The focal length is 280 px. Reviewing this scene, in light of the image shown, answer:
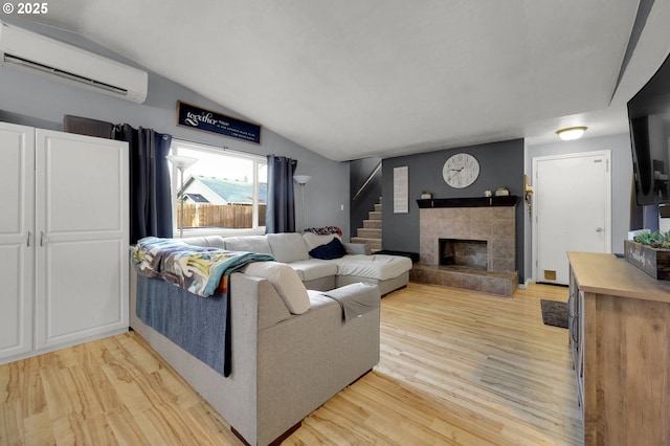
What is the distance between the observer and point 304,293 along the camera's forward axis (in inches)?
57.0

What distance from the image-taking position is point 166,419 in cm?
151

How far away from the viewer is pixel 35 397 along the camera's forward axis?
170 cm

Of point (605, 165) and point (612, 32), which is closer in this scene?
point (612, 32)

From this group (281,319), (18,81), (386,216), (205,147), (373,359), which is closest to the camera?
(281,319)

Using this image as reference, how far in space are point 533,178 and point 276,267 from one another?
494 centimetres

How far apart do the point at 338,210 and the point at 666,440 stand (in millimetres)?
4911

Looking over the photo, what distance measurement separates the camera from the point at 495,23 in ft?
6.94

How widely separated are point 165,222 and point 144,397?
204 cm

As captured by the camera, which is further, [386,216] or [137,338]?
[386,216]

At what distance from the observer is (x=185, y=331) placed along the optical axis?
5.51ft

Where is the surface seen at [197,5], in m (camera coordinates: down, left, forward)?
(-1.72, 1.09, 2.23)

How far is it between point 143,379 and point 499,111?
13.8 feet

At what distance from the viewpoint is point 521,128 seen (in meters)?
3.69

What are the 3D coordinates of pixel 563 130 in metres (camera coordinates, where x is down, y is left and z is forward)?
(-1.23, -3.03, 3.74)

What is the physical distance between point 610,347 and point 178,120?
418cm

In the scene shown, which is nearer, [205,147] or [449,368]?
[449,368]

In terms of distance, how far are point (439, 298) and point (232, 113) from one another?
3.81 meters

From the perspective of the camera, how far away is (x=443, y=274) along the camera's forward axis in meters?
4.36

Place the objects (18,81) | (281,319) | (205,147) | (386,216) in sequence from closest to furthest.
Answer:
1. (281,319)
2. (18,81)
3. (205,147)
4. (386,216)

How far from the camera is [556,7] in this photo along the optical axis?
6.36 feet

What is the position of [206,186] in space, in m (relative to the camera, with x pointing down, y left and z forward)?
(-0.49, 1.75, 3.85)

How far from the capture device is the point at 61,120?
2654 millimetres
